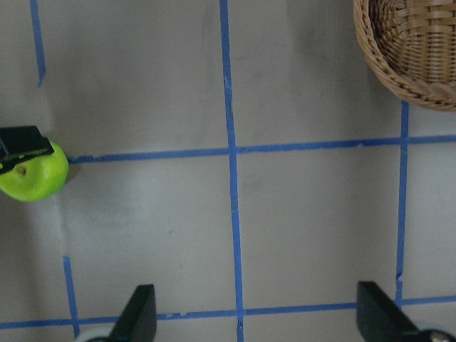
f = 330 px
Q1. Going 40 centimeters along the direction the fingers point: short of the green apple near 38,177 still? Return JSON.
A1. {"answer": false}

